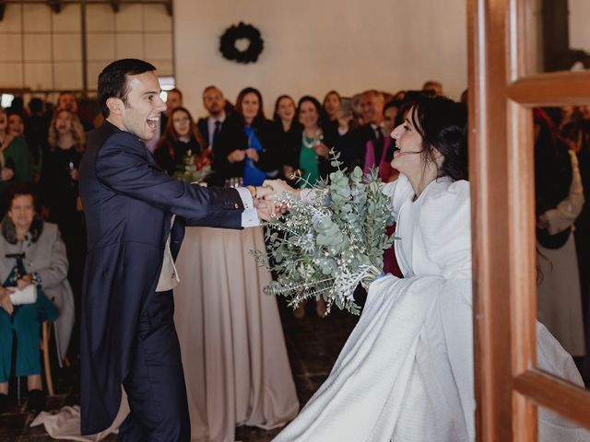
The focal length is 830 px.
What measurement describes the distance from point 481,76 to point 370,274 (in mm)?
1152

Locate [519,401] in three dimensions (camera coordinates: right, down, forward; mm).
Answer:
(396, 318, 1468)

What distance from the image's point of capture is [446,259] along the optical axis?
2387 mm

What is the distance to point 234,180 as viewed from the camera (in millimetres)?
4730

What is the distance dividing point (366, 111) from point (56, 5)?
512cm

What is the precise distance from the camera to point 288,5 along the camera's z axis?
10.3 metres

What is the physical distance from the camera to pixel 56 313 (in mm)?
5035

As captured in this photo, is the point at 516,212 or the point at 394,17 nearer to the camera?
the point at 516,212

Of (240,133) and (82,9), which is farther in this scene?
(82,9)

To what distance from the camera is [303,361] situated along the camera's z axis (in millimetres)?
5449

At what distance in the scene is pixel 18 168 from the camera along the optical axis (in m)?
6.88

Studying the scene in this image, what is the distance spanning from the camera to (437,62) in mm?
10438

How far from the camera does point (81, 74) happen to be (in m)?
10.2

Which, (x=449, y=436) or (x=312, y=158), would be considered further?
(x=312, y=158)

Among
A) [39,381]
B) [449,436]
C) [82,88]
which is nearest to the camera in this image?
[449,436]

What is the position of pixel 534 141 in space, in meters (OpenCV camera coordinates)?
(0.43, -0.14, 1.49)

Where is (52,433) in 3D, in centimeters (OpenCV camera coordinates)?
(-122, 106, 416)

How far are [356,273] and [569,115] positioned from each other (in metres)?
1.03

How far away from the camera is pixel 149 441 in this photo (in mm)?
2918

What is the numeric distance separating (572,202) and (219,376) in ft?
8.31

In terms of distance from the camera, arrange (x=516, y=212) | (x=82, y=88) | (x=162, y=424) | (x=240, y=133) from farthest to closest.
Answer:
(x=82, y=88) → (x=240, y=133) → (x=162, y=424) → (x=516, y=212)

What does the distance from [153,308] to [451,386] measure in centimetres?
109

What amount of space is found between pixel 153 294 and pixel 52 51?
26.8ft
